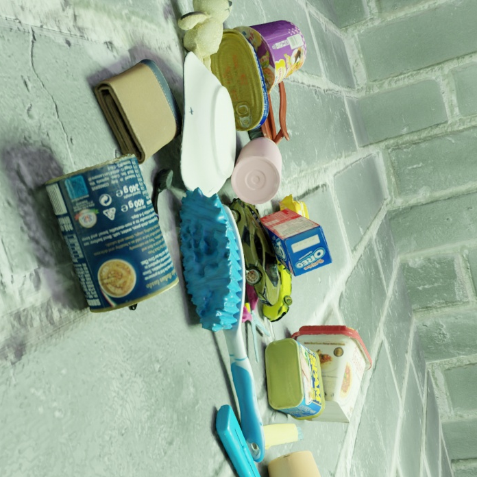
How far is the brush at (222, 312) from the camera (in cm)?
72.0
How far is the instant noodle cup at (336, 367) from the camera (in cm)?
97.7
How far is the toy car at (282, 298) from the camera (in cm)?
92.1
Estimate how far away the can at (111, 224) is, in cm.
50.3
